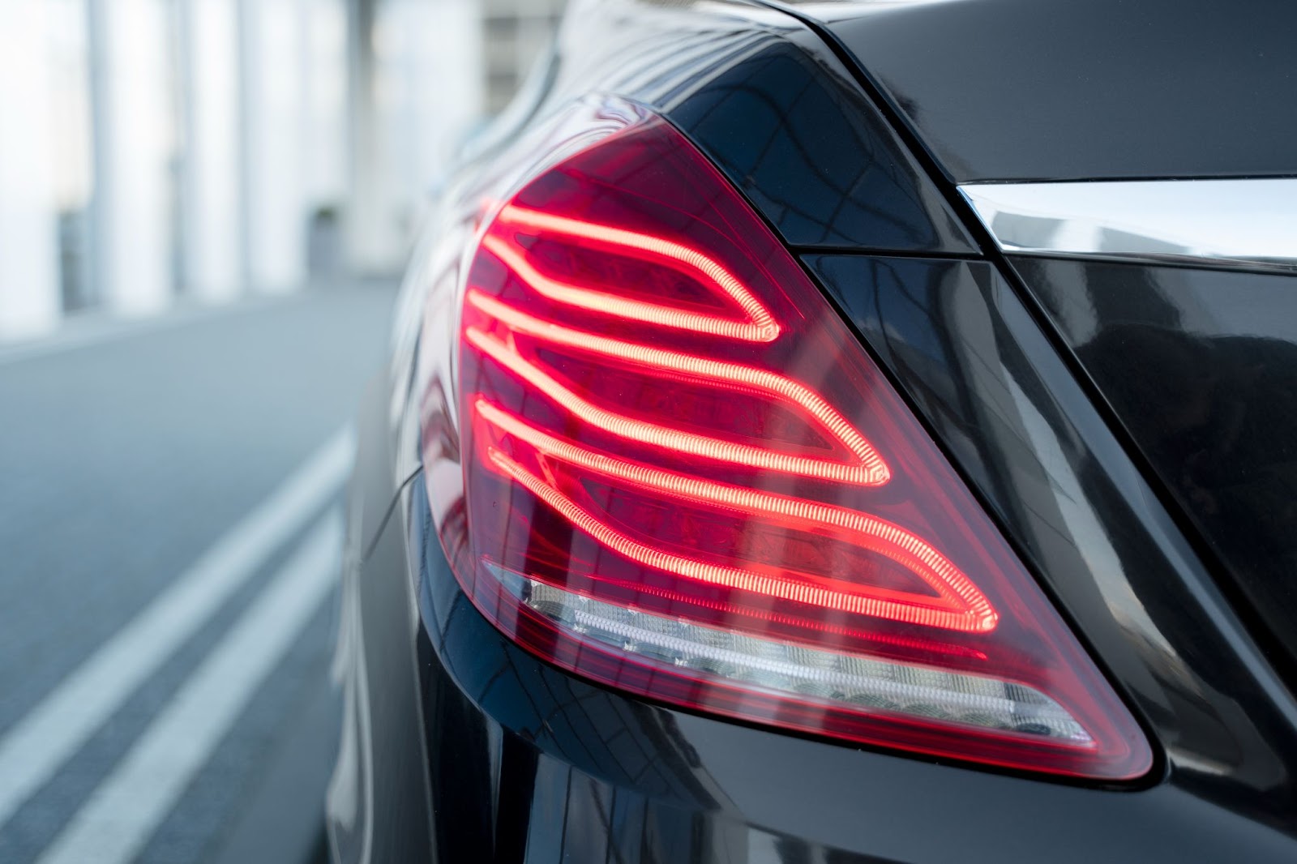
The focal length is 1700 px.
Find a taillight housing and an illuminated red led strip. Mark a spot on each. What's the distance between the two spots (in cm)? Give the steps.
Taillight housing: pixel (730, 483), depth ≈ 88.2 cm
Illuminated red led strip: pixel (751, 501), depth ≈ 87.9 cm
Offset across the image ≈ 1.4 cm
Depth offset = 88.2 − 87.9 = 0.3 cm
Straight-line distance = √(offset across the image² + depth offset²) = √(1.4² + 0.3²) = 1.4 cm
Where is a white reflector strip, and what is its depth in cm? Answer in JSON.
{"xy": [803, 665], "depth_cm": 87.8}
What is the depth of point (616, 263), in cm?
91.2
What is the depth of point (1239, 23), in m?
0.860
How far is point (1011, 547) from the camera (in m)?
0.857
